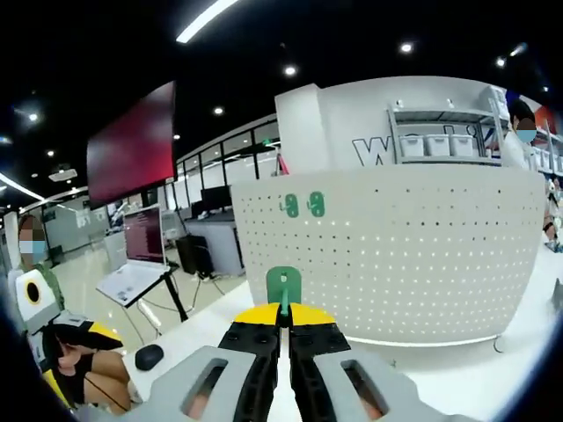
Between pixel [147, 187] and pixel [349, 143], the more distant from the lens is pixel [349, 143].
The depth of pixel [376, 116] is 2112 millimetres.
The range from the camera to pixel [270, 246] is 404 millimetres.
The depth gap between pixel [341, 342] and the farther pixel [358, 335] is 272 millimetres.
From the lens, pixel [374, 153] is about 2279 millimetres away.
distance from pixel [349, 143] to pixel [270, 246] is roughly 2530 millimetres
